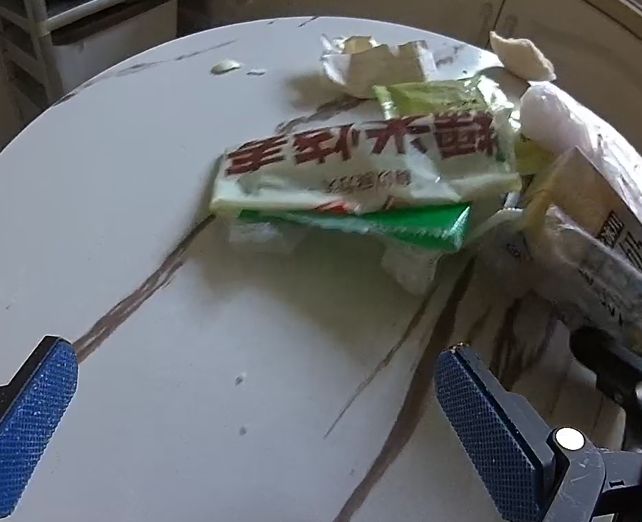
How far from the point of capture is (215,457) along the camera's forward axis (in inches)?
6.62

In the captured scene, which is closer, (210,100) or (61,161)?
(61,161)

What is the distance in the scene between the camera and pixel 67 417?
0.16m

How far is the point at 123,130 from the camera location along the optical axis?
10.34 inches

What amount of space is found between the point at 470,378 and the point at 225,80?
0.29 metres

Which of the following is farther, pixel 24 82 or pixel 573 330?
pixel 24 82

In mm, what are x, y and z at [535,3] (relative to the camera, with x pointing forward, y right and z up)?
(606, 394, 428)

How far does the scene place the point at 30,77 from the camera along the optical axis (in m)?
0.75

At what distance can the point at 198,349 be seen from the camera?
7.64 inches

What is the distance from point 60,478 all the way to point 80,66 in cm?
85.7

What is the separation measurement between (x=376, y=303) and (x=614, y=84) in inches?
28.13

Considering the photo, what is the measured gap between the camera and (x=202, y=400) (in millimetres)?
181

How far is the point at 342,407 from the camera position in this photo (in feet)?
0.63

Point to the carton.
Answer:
(603,273)

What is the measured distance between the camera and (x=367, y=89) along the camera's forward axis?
323 millimetres

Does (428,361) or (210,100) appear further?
(210,100)

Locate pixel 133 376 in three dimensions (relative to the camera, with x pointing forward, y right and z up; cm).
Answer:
(17.9, -8.1, -5.3)

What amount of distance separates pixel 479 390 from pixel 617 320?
0.15m
